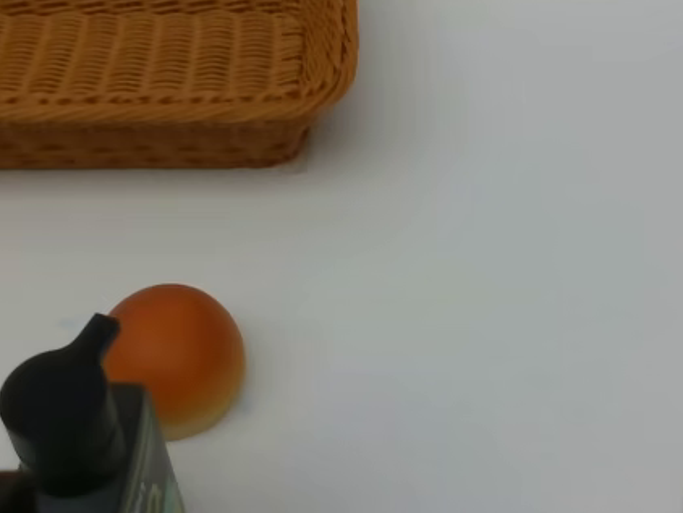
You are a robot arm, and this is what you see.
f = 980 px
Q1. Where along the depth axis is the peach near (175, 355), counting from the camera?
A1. 40.7 cm.

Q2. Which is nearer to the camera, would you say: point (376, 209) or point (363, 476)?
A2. Point (363, 476).

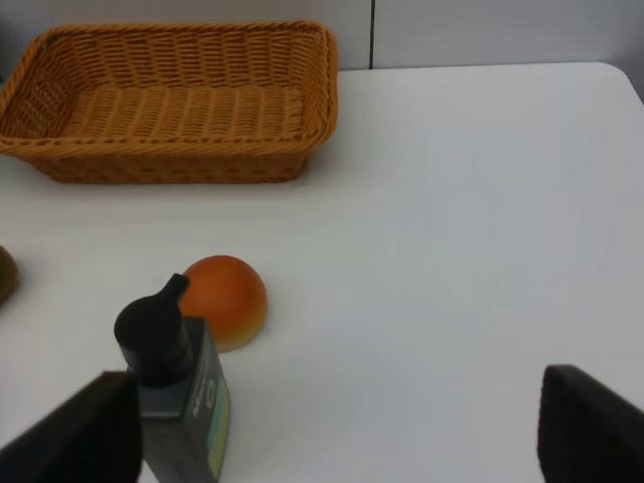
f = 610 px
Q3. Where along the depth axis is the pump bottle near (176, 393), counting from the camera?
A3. 29.3 cm.

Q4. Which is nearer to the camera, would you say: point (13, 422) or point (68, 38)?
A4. Point (13, 422).

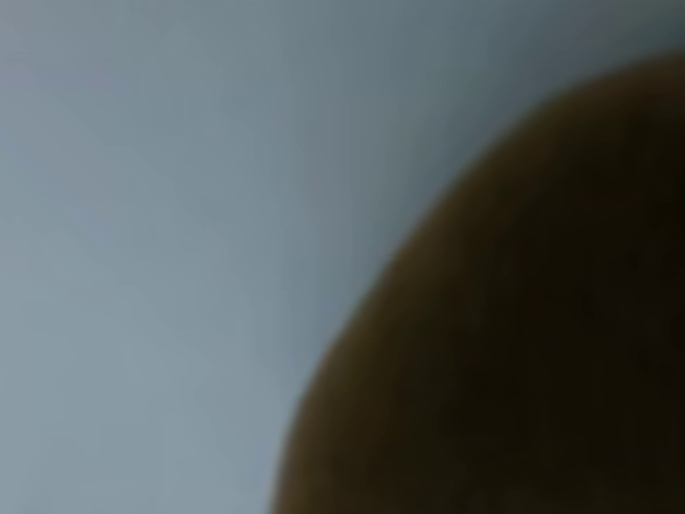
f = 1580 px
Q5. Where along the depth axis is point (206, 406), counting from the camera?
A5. 21.0 cm.

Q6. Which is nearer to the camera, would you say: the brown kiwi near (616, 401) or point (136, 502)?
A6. The brown kiwi near (616, 401).

